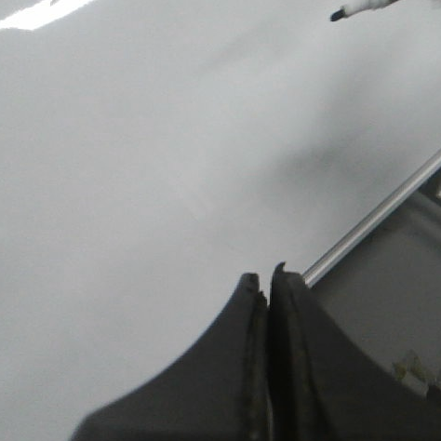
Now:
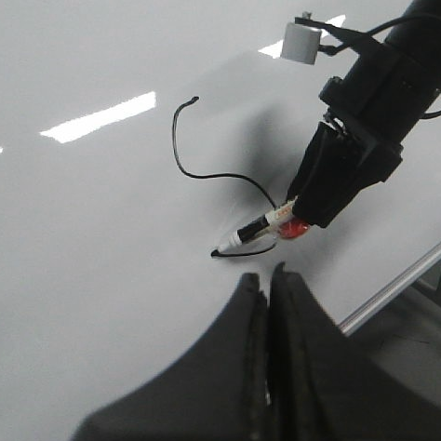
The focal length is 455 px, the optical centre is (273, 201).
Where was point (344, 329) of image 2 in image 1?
[342, 244]
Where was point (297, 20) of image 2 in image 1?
out of view
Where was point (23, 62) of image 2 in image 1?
out of view
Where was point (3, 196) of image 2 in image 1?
out of view
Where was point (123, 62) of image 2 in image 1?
out of view
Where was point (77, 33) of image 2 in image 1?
out of view
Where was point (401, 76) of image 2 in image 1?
out of view
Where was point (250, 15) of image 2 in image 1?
out of view
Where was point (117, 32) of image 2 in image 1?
out of view
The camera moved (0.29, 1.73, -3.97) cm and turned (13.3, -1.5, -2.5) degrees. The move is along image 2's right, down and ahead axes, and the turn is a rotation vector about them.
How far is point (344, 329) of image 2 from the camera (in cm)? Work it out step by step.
Match in image 1: (342, 244)
Lens distortion: small
Without the rotation = (342, 244) rotated by (-13.3, 1.5, 2.5) degrees = (354, 359)
Disparity in y = 359 - 329 = 30 px
Pixels from centre = 359 - 201 = 158 px
Depth = (focal length * move down - pixels from centre * move ahead) / disparity = (455 * 1.73 - 158 * (-3.97)) / 30 = (787.15 - (-627.26)) / 30 = 1414.41 / 30 = 47.1 cm
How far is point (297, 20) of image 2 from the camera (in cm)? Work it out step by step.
Match in image 1: out of view, so can't triangulate
Depth by eye ~ 30.3 cm
